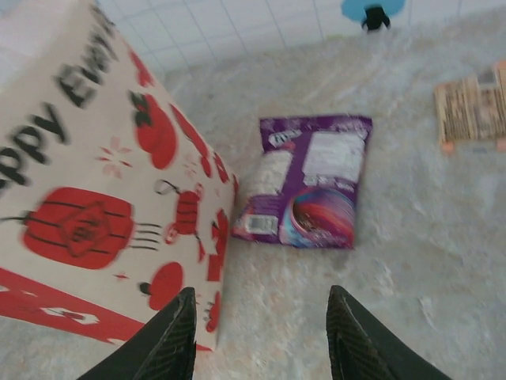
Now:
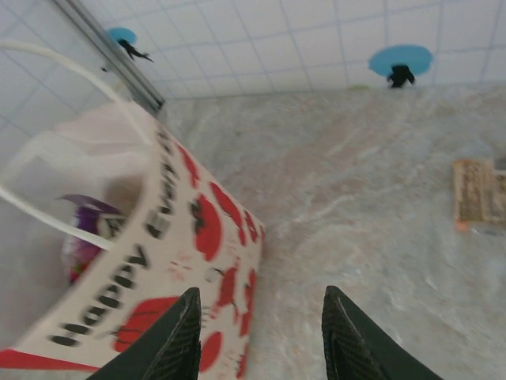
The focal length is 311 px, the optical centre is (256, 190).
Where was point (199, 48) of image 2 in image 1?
[166, 11]
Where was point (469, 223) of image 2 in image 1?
[455, 143]
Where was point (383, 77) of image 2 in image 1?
[357, 23]
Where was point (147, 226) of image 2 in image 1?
[61, 83]
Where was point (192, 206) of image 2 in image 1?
[133, 95]
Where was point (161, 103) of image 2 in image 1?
hidden
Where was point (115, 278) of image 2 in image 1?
[16, 141]
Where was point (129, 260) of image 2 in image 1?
[34, 120]
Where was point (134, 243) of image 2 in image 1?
[41, 101]
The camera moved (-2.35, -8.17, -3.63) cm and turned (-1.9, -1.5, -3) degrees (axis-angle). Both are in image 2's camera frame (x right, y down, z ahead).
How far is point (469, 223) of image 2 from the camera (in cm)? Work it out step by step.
Same point in image 1: (455, 143)
Lens distortion: small
Corrected for the turn = (455, 143) rotated by (1.9, 1.5, 3) degrees = (470, 142)
Disparity in y = 142 − 223 = -81 px
Pixels from centre = 142 − 190 = -48 px
Depth = (focal length × move down − pixels from centre × move ahead) ÷ disparity = (311 × (-8.17) − (-48) × (-3.63)) ÷ (-81) = (-2540.87 − 174.24) ÷ (-81) = -2715.11 ÷ (-81) = 33.5 cm
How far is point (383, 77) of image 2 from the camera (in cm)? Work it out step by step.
Same point in image 1: (357, 23)
Lens distortion: small
Corrected for the turn = (357, 23) rotated by (1.9, 1.5, 3) degrees = (377, 14)
Disparity in y = 14 − 77 = -63 px
Pixels from centre = 14 − 190 = -176 px
Depth = (focal length × move down − pixels from centre × move ahead) ÷ disparity = (311 × (-8.17) − (-176) × (-3.63)) ÷ (-63) = (-2540.87 − 638.88) ÷ (-63) = -3179.75 ÷ (-63) = 50.5 cm
